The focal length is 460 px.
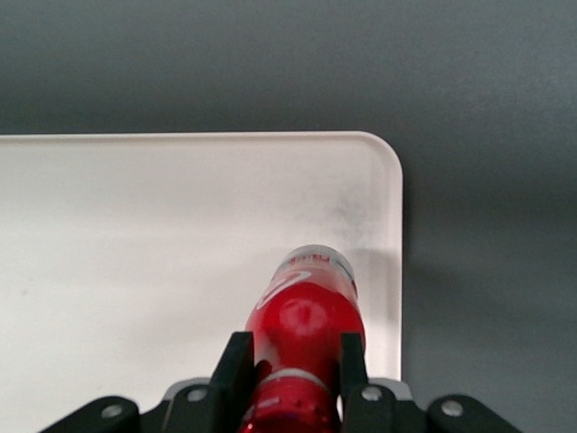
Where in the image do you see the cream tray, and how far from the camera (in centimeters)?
[109, 271], 38.2 centimeters

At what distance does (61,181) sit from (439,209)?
0.30 metres

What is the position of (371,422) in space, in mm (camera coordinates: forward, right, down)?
(97, 17, 43)

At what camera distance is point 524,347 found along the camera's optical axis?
1.101ft

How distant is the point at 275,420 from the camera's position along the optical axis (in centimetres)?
11.8

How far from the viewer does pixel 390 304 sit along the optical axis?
347 millimetres

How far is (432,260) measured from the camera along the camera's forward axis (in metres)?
0.34

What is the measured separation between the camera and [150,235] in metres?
0.38

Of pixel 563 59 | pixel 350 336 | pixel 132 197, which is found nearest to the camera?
pixel 350 336

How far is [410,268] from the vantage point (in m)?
0.34

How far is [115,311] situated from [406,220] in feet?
0.79

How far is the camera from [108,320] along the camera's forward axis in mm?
385

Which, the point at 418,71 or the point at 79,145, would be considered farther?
the point at 79,145

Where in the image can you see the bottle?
[304, 325]

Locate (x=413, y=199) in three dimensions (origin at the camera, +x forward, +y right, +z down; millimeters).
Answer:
(342, 94, -13)

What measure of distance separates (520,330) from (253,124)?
0.25 metres

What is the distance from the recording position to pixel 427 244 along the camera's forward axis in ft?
1.12

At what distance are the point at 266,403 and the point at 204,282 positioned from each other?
25.6cm

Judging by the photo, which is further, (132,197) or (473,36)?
(132,197)
